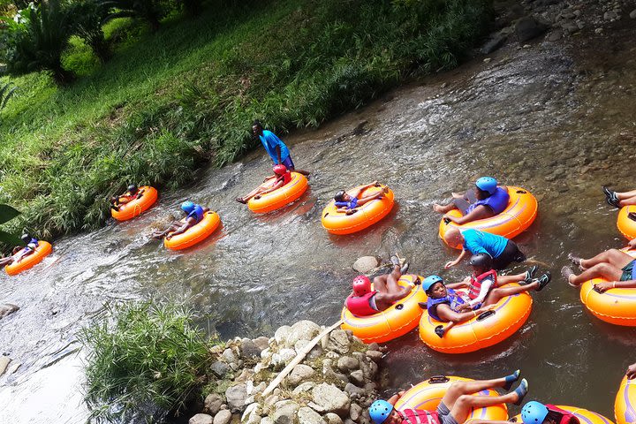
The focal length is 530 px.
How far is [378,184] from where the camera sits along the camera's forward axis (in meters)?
8.87

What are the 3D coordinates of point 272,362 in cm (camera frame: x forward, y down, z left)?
(592, 169, 51)

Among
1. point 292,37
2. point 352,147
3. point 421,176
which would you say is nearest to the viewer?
point 421,176

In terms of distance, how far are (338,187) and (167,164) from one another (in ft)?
18.4

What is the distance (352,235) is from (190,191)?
6.08 m

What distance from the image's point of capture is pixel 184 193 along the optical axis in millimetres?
13383

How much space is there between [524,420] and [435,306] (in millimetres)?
1976

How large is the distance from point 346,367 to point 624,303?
2770 millimetres

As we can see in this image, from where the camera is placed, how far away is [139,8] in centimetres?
2008

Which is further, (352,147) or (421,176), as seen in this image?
(352,147)

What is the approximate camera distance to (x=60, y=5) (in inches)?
742

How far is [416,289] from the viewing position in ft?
20.9

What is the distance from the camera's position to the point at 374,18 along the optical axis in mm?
15633

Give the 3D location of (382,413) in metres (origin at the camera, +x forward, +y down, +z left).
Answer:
(4.48, 1.71, -0.54)

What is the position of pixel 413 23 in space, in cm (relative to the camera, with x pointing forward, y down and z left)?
(1430, -511, -260)

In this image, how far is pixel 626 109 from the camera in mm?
8789

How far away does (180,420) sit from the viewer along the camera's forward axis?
19.7 ft

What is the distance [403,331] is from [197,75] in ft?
43.3

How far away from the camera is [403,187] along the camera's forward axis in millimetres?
9312

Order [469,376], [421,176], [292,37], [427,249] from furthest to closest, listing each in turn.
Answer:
[292,37]
[421,176]
[427,249]
[469,376]

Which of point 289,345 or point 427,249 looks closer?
point 289,345

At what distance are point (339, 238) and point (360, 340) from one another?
112 inches

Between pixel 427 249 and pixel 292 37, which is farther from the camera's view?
pixel 292 37
